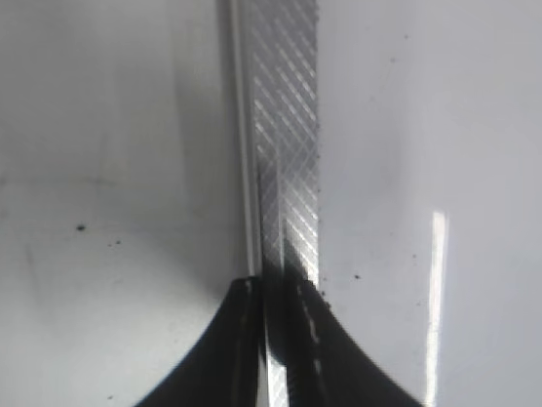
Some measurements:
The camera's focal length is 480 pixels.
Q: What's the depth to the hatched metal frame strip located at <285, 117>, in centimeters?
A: Roughly 10.9 centimeters
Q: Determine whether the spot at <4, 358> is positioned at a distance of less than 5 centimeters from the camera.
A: No
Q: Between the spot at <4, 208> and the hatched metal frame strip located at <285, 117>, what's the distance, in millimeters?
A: Roughly 65 millimeters
